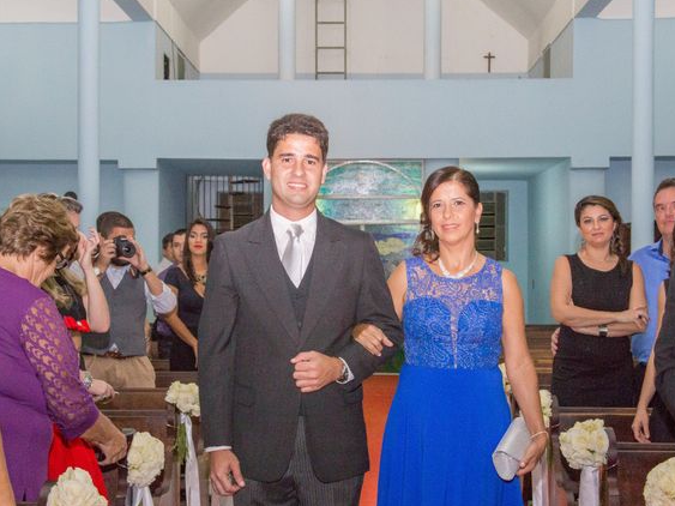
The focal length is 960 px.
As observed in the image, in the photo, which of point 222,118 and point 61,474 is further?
point 222,118

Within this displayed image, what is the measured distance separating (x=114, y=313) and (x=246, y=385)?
8.82 ft

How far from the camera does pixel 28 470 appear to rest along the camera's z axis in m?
2.86

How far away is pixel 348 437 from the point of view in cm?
273

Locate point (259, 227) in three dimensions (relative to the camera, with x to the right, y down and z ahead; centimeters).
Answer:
(-23, -8, 281)

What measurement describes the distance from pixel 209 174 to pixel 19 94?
395 centimetres

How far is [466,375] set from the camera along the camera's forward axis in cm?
307

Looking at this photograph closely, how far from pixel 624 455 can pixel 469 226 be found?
118cm

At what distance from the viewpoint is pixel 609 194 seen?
50.3ft

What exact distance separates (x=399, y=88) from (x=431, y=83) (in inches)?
18.5

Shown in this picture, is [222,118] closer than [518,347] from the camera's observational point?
No

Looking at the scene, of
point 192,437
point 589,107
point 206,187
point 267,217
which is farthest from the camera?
point 206,187

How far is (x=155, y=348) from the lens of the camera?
9323mm

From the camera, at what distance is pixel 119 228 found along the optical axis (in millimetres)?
5384

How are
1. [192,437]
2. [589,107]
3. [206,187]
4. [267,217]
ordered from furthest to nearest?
[206,187] → [589,107] → [192,437] → [267,217]

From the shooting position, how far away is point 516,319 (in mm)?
3102

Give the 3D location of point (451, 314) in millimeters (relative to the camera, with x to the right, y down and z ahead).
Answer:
(364, 197, 3086)

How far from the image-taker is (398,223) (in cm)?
1469

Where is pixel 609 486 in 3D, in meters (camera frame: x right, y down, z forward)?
(0.98, 0.84, 3.47)

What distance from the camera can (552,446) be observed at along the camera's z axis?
14.9 feet

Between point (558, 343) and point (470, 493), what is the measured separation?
2163 millimetres

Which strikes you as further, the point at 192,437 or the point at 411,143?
the point at 411,143

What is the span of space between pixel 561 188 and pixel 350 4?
6113 millimetres
